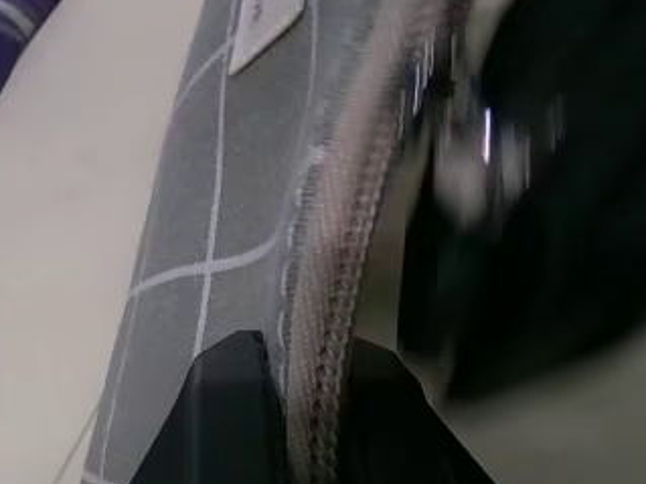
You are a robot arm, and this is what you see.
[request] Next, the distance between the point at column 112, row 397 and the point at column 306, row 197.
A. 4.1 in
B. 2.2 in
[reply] A
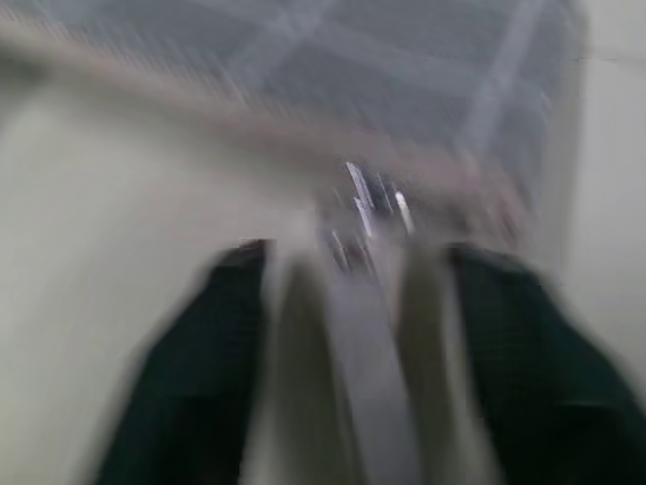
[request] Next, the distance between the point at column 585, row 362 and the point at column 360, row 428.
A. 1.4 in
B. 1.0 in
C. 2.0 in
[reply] A
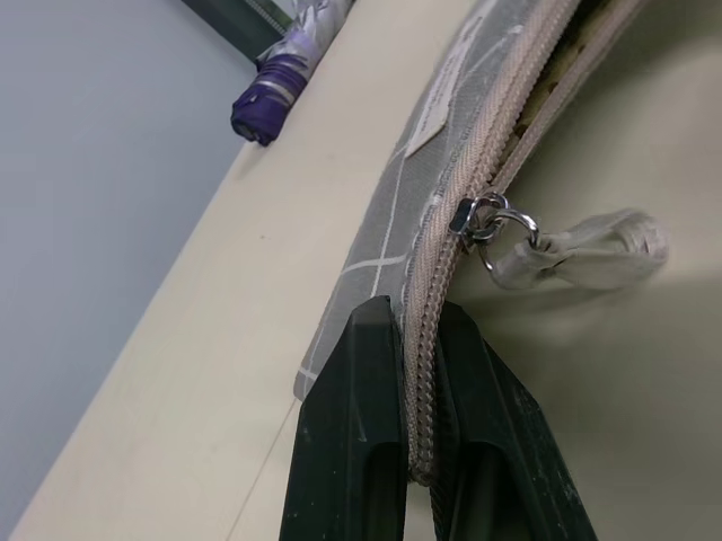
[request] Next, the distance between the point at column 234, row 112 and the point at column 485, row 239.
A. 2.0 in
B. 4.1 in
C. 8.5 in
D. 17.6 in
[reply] D
